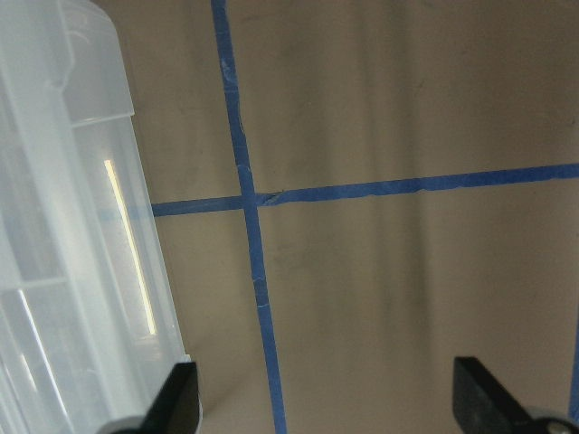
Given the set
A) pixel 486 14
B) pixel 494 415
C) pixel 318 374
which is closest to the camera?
pixel 494 415

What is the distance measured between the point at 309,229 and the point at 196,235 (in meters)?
0.085

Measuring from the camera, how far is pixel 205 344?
342 mm

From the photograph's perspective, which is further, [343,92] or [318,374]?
[318,374]

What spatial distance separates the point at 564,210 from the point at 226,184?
236mm

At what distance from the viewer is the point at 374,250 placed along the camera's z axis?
0.309 m

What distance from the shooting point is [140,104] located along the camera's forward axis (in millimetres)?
290

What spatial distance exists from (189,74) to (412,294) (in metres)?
0.224

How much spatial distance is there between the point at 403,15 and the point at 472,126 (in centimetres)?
8.4

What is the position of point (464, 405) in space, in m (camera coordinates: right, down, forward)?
(0.056, 0.061, 0.135)

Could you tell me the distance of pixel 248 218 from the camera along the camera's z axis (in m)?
0.309

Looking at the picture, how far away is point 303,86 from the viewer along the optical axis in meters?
0.280

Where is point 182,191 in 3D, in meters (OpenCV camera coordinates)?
(-0.079, -0.019, 0.306)

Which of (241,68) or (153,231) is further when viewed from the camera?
(153,231)

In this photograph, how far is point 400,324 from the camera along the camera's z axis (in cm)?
32.5

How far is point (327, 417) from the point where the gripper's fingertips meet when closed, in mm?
226

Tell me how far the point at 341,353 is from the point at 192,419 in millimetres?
216

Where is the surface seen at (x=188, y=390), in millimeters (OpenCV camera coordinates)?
(-32, 55, 133)

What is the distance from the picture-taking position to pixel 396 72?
0.273 m

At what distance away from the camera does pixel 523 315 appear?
315 mm

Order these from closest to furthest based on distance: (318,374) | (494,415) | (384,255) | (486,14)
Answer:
1. (494,415)
2. (486,14)
3. (384,255)
4. (318,374)

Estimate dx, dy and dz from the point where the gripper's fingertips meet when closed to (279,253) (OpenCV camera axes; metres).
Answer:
(-0.021, -0.030, 0.155)

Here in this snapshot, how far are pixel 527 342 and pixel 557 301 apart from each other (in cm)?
3.9

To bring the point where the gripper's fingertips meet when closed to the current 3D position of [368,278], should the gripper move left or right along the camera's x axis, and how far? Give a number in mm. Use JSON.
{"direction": "right", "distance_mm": 46}

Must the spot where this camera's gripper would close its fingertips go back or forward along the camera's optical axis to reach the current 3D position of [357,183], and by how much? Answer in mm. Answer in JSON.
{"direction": "forward", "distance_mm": 136}

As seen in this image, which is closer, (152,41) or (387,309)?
(152,41)

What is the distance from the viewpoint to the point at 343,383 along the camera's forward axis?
34.4 cm
